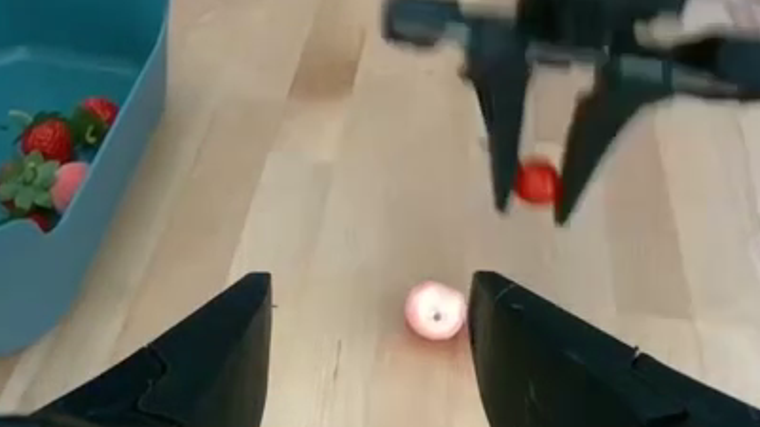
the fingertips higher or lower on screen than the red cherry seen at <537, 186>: lower
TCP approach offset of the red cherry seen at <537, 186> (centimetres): 20.0
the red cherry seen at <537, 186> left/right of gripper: right
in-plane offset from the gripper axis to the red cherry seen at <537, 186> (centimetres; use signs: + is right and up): (10.1, -4.7)
